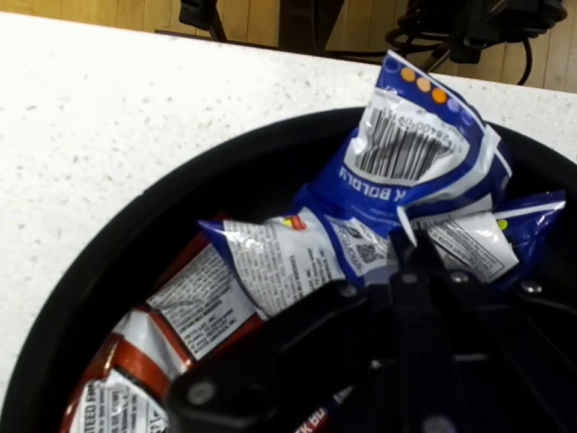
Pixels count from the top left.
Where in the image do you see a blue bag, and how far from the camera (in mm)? (350, 201), 166 mm
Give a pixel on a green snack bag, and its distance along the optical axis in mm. I can't see the green snack bag here.
